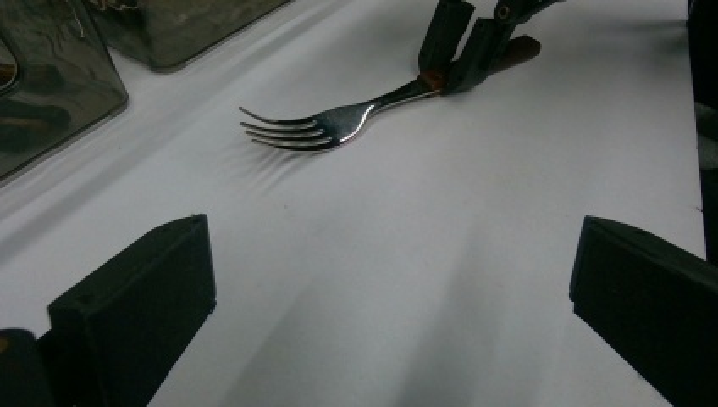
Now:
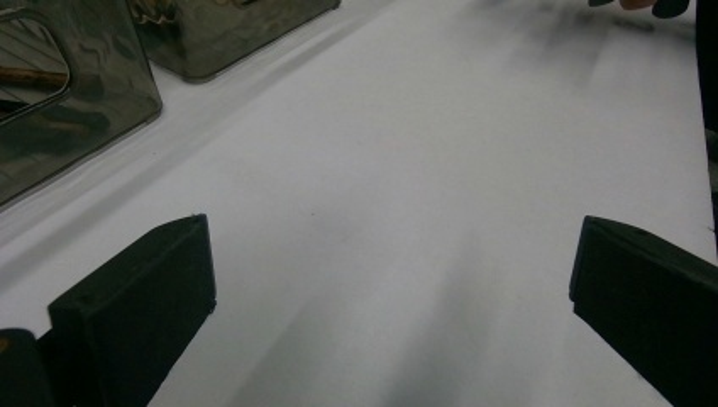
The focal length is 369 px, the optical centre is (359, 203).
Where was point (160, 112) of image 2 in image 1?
[125, 104]
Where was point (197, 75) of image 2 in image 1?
[165, 64]
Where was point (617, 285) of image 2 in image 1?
on the gripper
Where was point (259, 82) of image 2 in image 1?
[233, 70]
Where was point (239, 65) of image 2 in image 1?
[211, 52]
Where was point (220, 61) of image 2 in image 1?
[190, 49]
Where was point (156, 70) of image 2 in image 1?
[120, 59]
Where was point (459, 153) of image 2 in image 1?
[441, 138]
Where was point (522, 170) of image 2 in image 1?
[506, 154]
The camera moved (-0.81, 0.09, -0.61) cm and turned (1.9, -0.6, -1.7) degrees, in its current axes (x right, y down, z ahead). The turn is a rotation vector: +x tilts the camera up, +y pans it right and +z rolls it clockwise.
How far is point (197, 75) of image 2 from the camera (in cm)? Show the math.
Same point in image 1: (165, 64)
Lens distortion: small
Corrected for the turn = (165, 64) rotated by (-1.9, 0.6, 1.7) degrees = (176, 73)
Parallax in x = 176 - 197 = -21 px
Pixels from centre = 176 - 359 = -183 px
Depth = (focal length * move right - pixels from centre * move ahead) / parallax = (369 * (-0.81) - (-183) * (-0.61)) / (-21) = (-298.89 - 111.63) / (-21) = -410.52 / (-21) = 19.5 cm
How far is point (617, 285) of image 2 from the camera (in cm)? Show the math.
Same point in image 1: it moves with the camera, so can't triangulate
Depth by eye ≈ 7.5 cm
